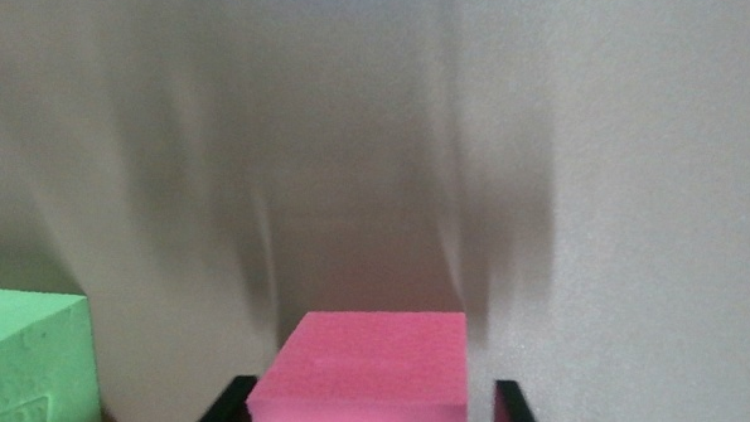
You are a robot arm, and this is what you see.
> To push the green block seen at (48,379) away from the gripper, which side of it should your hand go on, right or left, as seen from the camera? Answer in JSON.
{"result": "right"}
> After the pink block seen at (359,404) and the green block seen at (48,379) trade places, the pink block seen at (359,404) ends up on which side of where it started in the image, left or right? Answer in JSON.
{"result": "left"}
